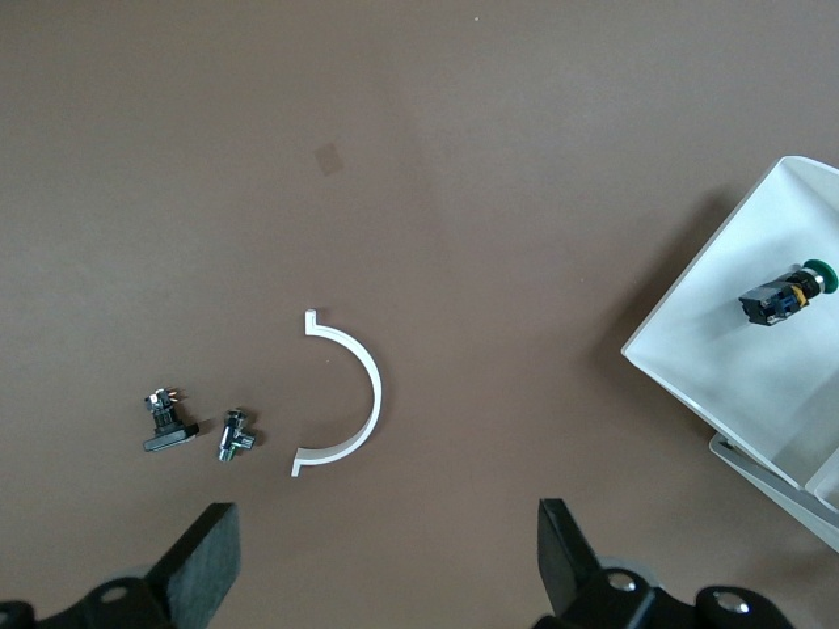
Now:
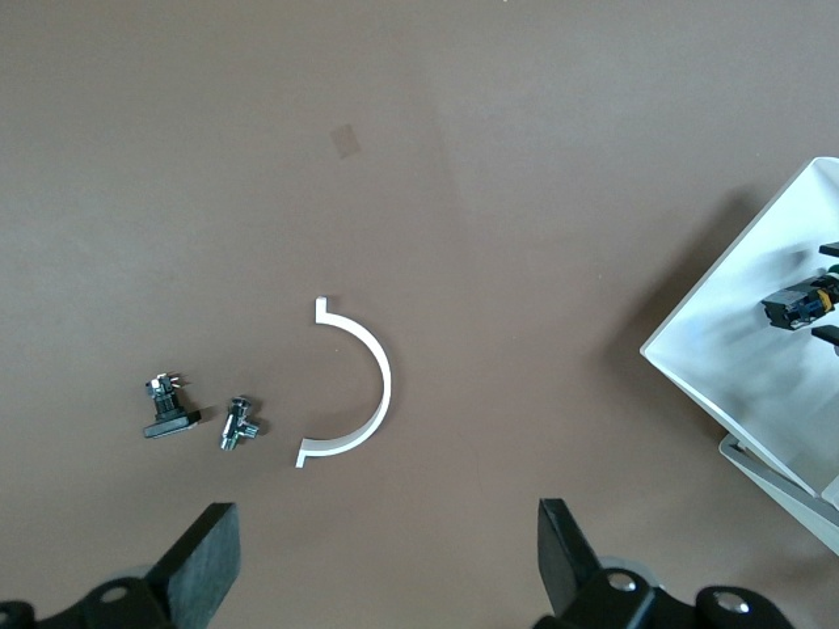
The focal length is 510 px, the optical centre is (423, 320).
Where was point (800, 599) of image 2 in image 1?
[800, 596]
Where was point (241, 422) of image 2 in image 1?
[238, 434]
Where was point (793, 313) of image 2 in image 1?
[769, 309]
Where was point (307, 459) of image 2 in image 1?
[302, 468]
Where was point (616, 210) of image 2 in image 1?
[594, 215]
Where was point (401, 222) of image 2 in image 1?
[385, 234]
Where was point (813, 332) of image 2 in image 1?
[790, 327]
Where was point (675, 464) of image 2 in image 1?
[667, 463]
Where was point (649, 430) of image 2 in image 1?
[638, 430]
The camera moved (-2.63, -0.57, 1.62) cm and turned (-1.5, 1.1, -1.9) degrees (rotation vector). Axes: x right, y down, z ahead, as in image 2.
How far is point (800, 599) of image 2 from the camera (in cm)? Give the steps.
Match in image 1: (800, 596)
Lens distortion: small
Corrected for the turn = (800, 596) rotated by (1.5, -1.1, 1.9) degrees = (771, 587)
Parallax in x = 771 − 800 = -29 px
Pixels from centre = 771 − 423 = 348 px
Depth = (focal length × move right − pixels from centre × move ahead) / parallax = (510 × (-2.63) − 348 × 1.62) / (-29) = (-1341.3 − 563.76) / (-29) = -1905.06 / (-29) = 65.7 cm
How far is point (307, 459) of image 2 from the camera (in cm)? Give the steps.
Match in image 1: (302, 468)
Lens distortion: small
Corrected for the turn = (302, 468) rotated by (1.5, -1.1, 1.9) degrees = (288, 450)
Parallax in x = 288 − 307 = -19 px
Pixels from centre = 288 − 423 = -135 px
Depth = (focal length × move right − pixels from centre × move ahead) / parallax = (510 × (-2.63) − (-135) × 1.62) / (-19) = (-1341.3 − (-218.7)) / (-19) = -1122.6 / (-19) = 59.1 cm
